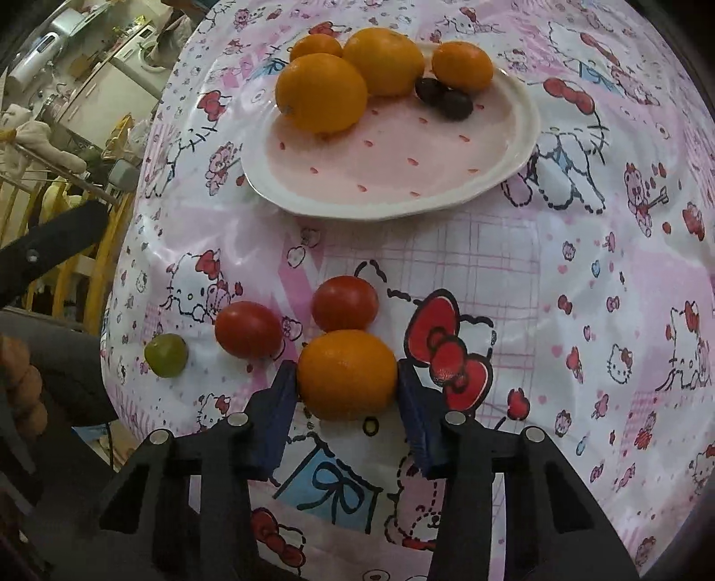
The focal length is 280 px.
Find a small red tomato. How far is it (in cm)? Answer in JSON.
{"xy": [346, 301], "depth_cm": 12.3}
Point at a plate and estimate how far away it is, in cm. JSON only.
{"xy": [405, 160], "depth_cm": 15.1}
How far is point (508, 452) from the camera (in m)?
0.062
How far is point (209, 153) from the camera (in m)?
0.202
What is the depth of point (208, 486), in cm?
4.9
